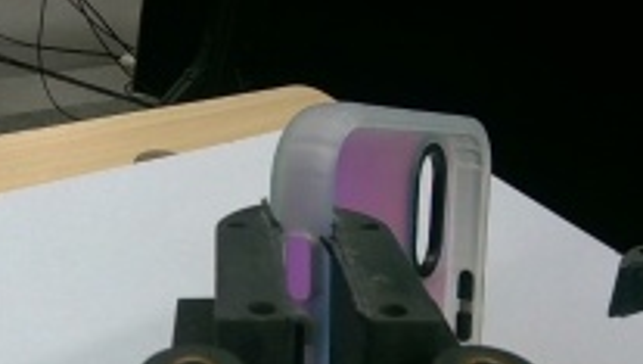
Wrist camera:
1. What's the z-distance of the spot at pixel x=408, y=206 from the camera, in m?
0.148 metres.
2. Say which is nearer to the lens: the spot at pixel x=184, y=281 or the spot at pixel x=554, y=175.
The spot at pixel x=184, y=281 is closer to the camera.
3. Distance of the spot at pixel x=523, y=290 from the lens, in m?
Estimated at 0.471 metres.
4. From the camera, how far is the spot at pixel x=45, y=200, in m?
The depth is 0.407 metres.
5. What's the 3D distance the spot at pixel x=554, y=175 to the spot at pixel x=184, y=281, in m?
roughly 0.858 metres
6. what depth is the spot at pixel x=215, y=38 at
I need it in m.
1.531 metres, roughly.
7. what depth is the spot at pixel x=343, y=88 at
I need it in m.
It's about 1.401 metres away.
